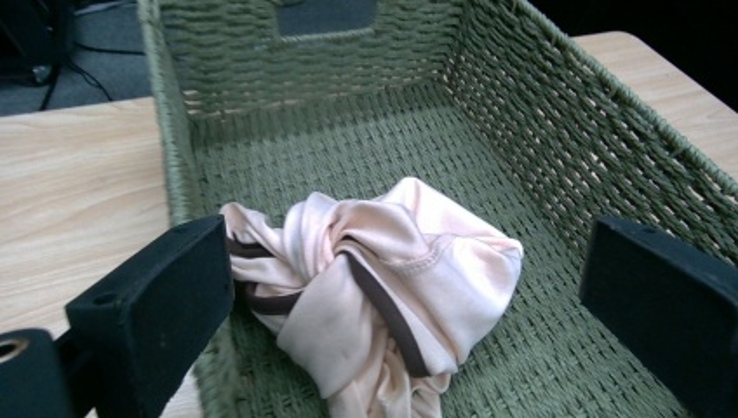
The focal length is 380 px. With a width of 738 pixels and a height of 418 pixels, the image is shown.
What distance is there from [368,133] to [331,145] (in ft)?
0.12

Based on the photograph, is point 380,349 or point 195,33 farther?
point 195,33

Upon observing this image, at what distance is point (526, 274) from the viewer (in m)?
0.28

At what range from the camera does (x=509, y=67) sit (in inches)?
11.89

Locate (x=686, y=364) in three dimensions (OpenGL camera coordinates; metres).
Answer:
(0.057, -0.028, -0.068)

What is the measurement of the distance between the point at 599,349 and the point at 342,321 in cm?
18.3

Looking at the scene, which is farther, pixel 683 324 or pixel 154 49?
pixel 154 49

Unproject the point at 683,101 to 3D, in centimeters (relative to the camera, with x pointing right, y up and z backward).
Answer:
(37.1, 12.7, -44.3)

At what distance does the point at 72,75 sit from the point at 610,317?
1632 millimetres

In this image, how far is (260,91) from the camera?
0.32 meters

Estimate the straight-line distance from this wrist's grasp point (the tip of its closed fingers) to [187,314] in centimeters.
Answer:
6.2

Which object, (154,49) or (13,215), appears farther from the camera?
(13,215)

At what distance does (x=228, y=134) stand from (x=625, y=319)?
1.015ft

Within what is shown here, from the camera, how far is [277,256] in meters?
0.21

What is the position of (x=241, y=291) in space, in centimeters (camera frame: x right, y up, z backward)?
(-7.8, -5.0, -22.9)

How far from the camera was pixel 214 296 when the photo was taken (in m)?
0.08

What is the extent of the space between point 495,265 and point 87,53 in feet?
5.40

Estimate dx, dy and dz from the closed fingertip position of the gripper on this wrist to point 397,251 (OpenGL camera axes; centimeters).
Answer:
(0.4, -1.3, -6.8)

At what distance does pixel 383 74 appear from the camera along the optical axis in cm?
36.0

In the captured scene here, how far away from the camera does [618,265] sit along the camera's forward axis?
0.264ft

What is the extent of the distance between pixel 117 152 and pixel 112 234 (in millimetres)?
80

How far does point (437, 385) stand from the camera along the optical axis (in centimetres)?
19.7

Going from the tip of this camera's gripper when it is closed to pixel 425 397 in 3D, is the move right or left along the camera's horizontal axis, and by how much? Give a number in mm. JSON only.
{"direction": "right", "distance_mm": 20}

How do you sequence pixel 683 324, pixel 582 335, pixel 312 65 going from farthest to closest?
pixel 312 65
pixel 582 335
pixel 683 324

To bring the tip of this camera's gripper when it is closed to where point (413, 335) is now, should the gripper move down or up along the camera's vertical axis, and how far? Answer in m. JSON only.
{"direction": "down", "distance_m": 0.051}

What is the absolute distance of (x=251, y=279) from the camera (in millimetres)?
205

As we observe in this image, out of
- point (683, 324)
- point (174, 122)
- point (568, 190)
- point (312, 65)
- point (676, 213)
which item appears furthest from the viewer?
point (312, 65)
